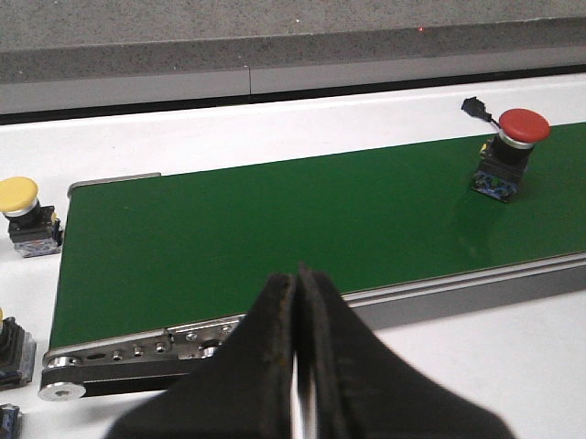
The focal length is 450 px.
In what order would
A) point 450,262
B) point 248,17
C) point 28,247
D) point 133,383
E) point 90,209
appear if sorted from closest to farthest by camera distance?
point 133,383
point 450,262
point 90,209
point 28,247
point 248,17

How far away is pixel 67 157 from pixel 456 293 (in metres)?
0.435

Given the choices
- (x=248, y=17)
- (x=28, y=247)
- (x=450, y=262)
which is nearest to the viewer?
(x=450, y=262)

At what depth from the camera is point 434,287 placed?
35.0 cm

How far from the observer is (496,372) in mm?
367

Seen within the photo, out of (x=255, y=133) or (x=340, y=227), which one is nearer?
(x=340, y=227)

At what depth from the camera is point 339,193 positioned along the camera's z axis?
0.400 m

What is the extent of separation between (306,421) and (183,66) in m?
0.498

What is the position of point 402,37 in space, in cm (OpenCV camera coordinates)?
(13.4, -19.9, 55.7)

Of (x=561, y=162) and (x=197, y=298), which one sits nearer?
(x=197, y=298)

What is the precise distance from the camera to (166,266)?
345 millimetres

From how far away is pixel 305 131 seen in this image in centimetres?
56.2

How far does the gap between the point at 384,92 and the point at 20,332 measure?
0.499 meters

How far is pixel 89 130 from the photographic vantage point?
54.8 centimetres

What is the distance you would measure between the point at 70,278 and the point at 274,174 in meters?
0.186

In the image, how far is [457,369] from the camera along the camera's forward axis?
14.50 inches

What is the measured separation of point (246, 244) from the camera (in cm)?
36.1

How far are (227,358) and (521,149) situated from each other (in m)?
0.345

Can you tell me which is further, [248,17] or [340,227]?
[248,17]

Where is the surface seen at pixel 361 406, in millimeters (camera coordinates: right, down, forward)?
(9, 28, 61)

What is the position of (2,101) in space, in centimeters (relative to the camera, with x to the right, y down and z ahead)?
(-34.5, -11.5, 53.6)

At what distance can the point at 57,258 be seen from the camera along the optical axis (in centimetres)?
42.7

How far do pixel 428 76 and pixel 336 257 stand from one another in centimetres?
37.8
